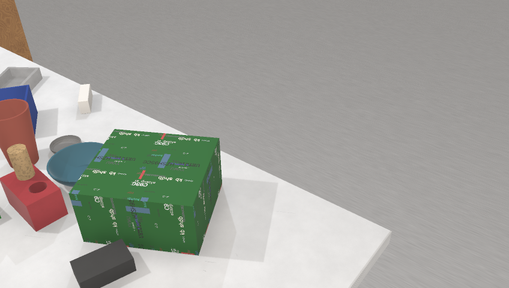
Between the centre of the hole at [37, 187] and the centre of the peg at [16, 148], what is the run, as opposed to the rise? 4 cm
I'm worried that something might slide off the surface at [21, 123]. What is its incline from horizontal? 84 deg
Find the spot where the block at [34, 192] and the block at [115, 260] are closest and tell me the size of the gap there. 11 cm
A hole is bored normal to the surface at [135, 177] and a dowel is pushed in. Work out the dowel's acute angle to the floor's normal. 0 deg
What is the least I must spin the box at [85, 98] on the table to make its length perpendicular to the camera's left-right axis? 12 deg
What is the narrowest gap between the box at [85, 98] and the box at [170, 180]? 24 cm
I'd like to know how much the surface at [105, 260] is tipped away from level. 0 deg
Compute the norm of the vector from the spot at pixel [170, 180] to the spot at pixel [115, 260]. 13 cm
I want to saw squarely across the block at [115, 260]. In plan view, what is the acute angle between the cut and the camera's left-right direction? 56 deg
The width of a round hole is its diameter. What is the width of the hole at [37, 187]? 3 cm
